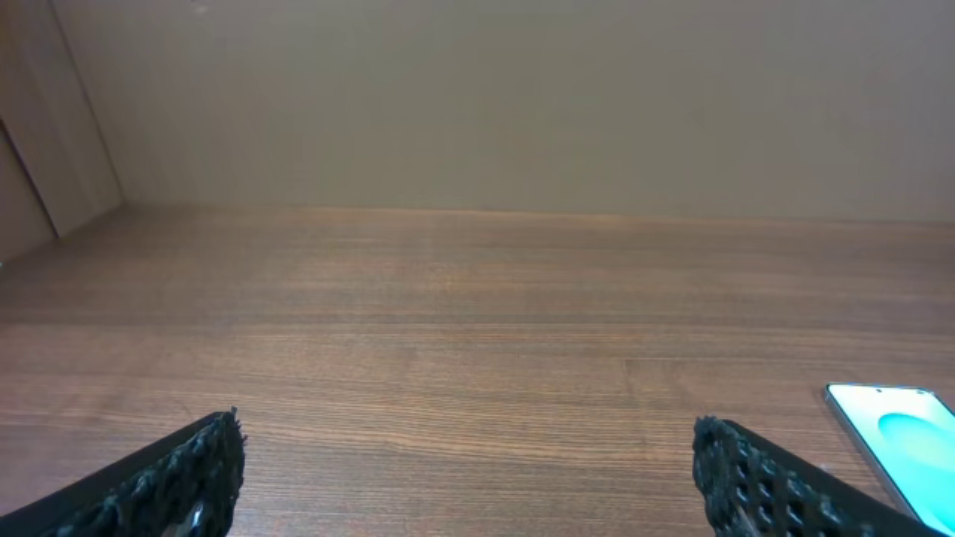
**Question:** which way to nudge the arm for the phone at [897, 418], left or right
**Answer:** right

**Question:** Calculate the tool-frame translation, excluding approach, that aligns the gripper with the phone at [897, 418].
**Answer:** right by 276 millimeters, then down by 153 millimeters

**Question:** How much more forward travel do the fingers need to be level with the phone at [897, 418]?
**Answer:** 169 millimeters

